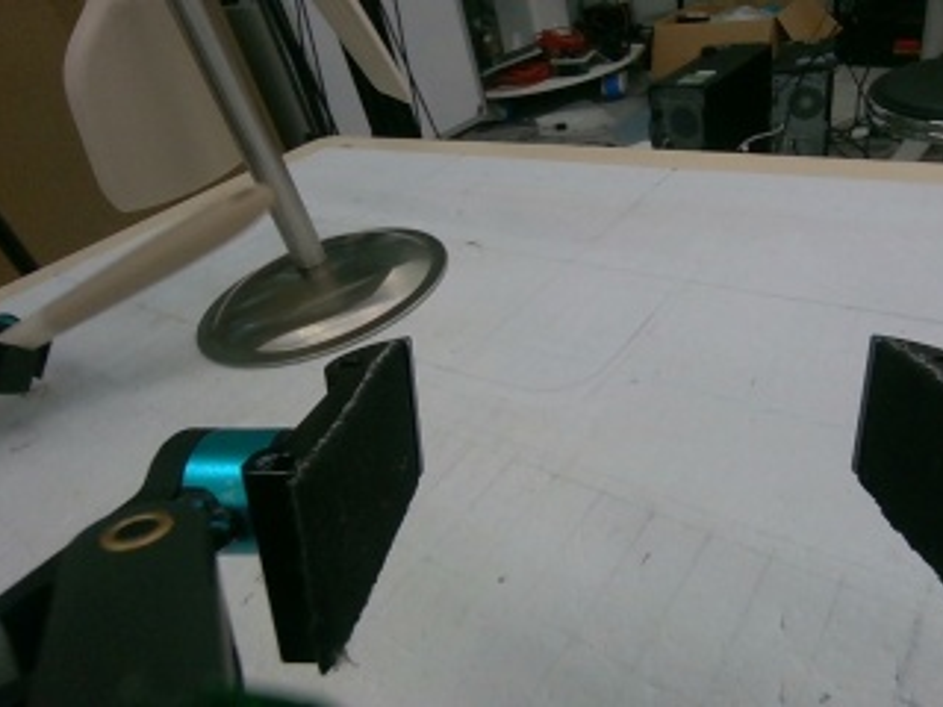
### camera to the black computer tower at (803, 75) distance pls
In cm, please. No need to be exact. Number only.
157

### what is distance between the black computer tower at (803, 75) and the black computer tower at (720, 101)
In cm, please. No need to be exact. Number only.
21

